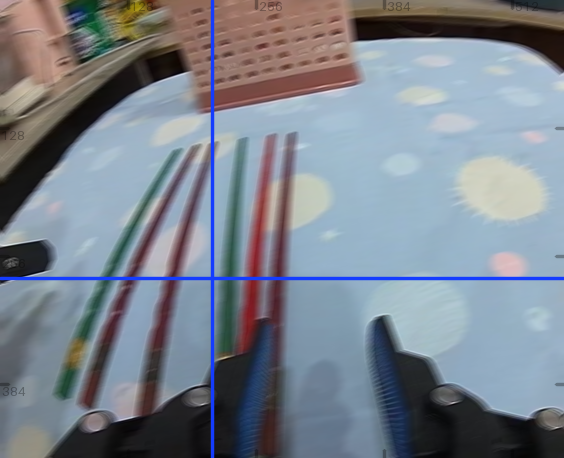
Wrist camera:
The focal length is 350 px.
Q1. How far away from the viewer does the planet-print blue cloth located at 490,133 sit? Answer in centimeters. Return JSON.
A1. {"answer_cm": 23.7}

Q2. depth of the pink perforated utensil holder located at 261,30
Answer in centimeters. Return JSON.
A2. {"answer_cm": 31.6}

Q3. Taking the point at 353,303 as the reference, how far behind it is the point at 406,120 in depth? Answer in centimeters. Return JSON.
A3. {"answer_cm": 10.8}

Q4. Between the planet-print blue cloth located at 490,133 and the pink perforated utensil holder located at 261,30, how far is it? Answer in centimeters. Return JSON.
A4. {"answer_cm": 23.7}

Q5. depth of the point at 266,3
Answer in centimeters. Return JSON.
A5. {"answer_cm": 29.5}

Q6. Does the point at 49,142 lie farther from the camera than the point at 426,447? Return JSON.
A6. {"answer": true}

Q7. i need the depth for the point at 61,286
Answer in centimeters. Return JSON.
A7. {"answer_cm": 23.4}

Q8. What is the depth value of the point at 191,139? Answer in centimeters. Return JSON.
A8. {"answer_cm": 34.0}

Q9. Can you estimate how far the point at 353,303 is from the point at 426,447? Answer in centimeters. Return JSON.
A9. {"answer_cm": 10.8}

